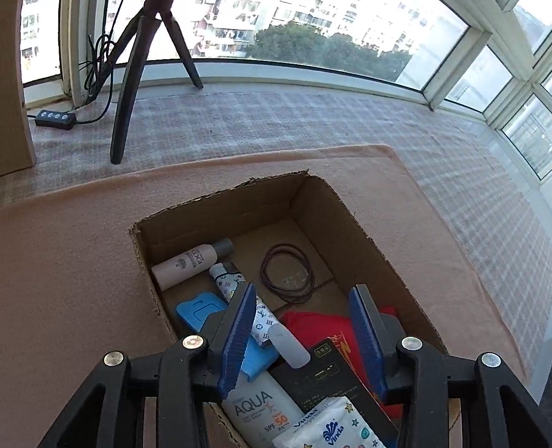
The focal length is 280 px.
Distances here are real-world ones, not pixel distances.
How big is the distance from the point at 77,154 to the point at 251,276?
0.25 m

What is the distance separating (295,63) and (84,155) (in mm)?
423

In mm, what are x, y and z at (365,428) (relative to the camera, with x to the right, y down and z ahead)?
(54, 133, 136)

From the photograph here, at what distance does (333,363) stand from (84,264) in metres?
0.22

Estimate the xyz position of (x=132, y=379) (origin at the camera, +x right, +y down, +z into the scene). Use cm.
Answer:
(-4.4, 4.6, 6.4)

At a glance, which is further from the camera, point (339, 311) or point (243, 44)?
point (243, 44)

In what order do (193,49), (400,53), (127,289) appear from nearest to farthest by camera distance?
(127,289), (193,49), (400,53)

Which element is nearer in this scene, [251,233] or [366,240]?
[366,240]

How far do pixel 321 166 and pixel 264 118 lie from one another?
4.60 inches

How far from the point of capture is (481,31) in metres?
0.48

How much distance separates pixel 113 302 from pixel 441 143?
0.74 meters

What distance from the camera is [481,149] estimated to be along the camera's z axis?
74.0cm

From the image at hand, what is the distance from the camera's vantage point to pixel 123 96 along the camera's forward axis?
23.6 cm

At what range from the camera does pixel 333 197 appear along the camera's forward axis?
244 mm

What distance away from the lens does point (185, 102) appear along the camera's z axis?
0.36m

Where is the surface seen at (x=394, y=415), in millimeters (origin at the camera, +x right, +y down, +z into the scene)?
(87, 150, 162)

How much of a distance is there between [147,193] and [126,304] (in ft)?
0.38

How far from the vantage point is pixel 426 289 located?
0.30m

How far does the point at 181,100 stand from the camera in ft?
1.18

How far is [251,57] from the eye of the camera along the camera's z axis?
0.44 metres

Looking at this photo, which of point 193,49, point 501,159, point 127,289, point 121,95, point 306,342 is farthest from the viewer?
point 501,159

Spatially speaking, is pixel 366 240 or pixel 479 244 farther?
pixel 479 244

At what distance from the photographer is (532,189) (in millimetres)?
924
